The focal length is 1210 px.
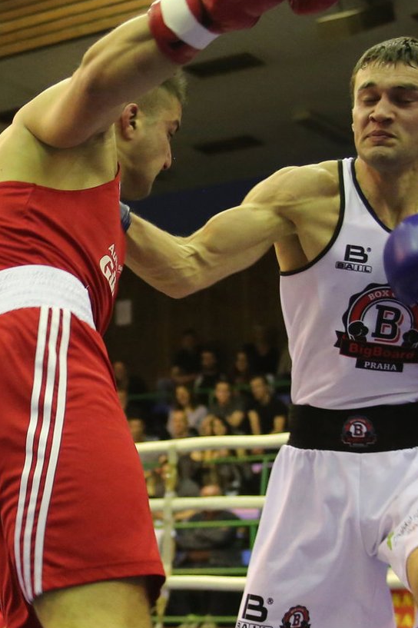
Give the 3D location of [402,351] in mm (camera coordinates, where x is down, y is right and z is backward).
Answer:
(74, 380, -2376)

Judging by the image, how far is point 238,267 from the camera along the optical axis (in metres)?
2.41

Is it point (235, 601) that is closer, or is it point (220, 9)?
point (220, 9)

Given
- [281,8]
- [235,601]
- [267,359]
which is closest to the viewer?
[235,601]

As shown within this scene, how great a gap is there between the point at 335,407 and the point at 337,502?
0.20m

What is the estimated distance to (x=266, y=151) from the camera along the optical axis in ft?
40.5

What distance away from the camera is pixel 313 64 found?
406 inches

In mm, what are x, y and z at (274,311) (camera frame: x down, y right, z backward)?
(-22, 691, -12745)

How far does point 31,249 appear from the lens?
1592mm

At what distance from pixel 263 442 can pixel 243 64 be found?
6.42 metres

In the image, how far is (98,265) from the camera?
167 cm

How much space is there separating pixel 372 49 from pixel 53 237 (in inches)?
44.1

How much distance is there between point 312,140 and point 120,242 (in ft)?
34.5

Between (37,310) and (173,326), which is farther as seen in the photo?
(173,326)

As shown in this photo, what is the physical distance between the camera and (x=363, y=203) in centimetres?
247

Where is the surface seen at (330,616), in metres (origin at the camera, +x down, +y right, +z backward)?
(0.58, 0.23, -2.26)

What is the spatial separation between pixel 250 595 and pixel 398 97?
1028 mm

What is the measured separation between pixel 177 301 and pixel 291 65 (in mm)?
3852

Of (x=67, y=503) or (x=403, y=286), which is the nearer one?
(x=67, y=503)

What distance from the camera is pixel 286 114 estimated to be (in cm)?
1147

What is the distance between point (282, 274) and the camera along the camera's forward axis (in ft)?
8.43

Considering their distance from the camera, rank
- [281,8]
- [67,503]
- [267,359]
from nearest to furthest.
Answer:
[67,503], [281,8], [267,359]

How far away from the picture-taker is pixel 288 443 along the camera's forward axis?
2469 millimetres
